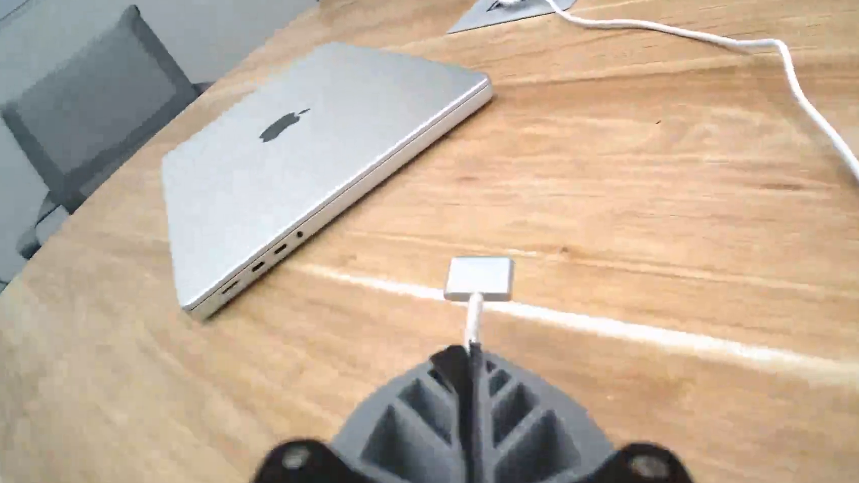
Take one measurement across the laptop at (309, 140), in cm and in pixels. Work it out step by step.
Physical size: about 22.1 cm
Edges: (170, 249), (418, 57)
Size in pixels = sqrt((418 - 170)^2 + (249 - 57)^2) = 314 px
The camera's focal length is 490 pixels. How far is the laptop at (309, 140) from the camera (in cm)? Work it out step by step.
Depth = focal length * physical size / size in pixels = 490 * 22.1 / 314 = 34.5 cm
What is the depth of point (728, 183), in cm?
18.5
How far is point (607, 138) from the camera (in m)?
0.235
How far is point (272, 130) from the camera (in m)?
0.390
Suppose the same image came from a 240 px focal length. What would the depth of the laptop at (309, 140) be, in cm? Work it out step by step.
Depth = focal length * physical size / size in pixels = 240 * 22.1 / 314 = 16.9 cm
